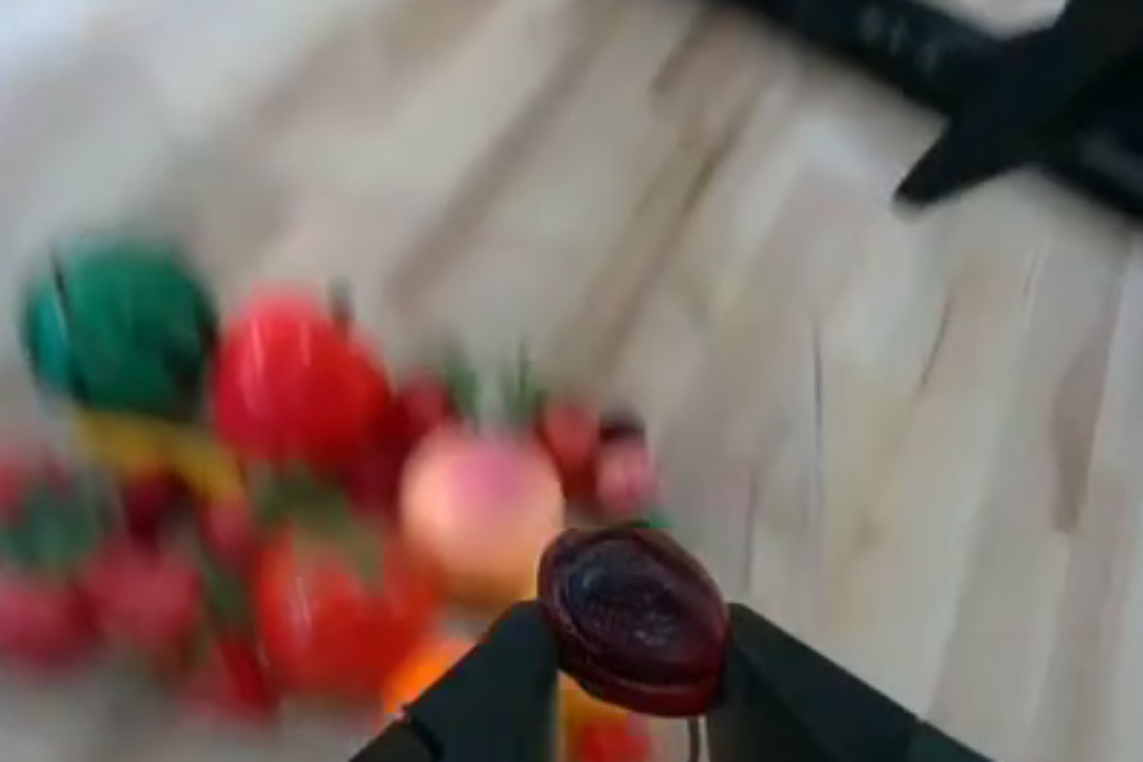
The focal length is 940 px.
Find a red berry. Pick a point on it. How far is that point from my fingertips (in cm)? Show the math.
Where the fingertips would meet: at (628, 642), depth ~ 11.0 cm
Red berry: at (44, 633), depth ~ 26.5 cm
Forward = object depth - fingertip depth = 26.5 - 11.0 = 15.5 cm
Right of the fingertips ~ -15.2 cm
Down from the fingertips ~ 2.5 cm
Distance = sqrt(forward**2 + right**2 + down**2) = sqrt(15.5**2 + (-15.2)**2 + 2.5**2) = 21.9 cm
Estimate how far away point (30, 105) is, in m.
0.38
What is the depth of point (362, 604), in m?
0.27
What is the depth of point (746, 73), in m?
0.49
